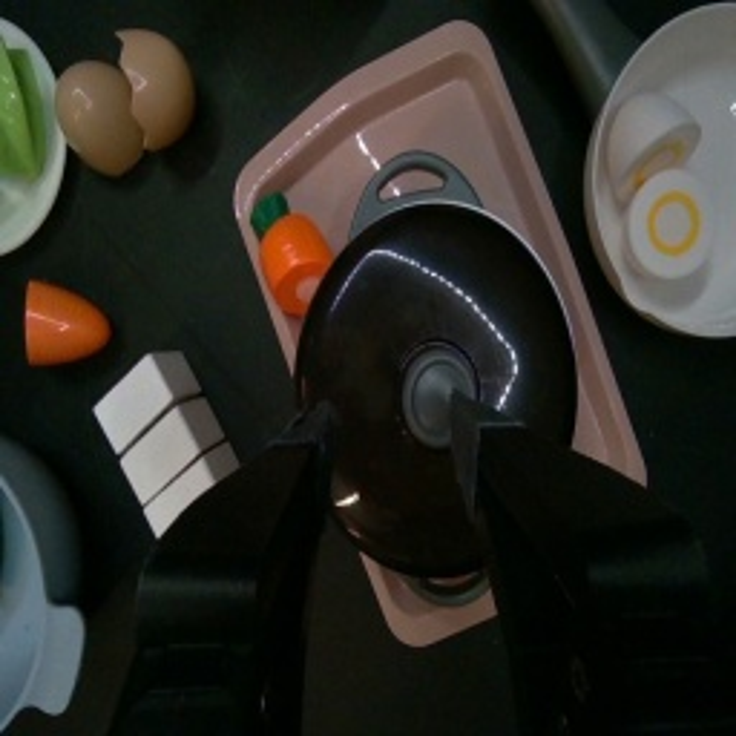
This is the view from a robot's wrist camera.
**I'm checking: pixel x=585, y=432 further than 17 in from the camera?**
no

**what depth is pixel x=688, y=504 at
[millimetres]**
Pixel x=688, y=504 lies at roughly 260 mm from the camera.

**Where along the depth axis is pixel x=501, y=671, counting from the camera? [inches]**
The camera is separated from pixel x=501, y=671 by 10.7 in.

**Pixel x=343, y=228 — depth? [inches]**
Relative to the camera, pixel x=343, y=228 sits at a depth of 10.6 in.

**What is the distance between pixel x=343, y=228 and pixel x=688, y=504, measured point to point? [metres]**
Between pixel x=343, y=228 and pixel x=688, y=504, the distance is 0.235 m.

